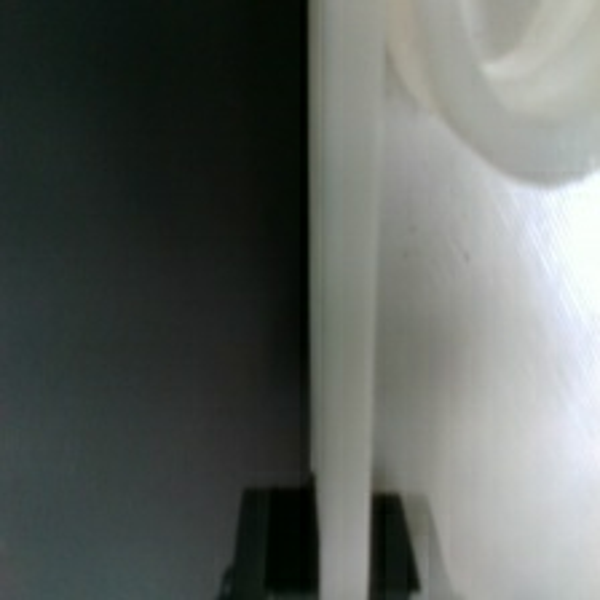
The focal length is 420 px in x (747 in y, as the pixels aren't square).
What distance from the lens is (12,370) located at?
4.40 inches

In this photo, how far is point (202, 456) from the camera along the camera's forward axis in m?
0.119

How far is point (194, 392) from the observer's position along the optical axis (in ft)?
0.376

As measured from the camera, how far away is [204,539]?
12.5 centimetres
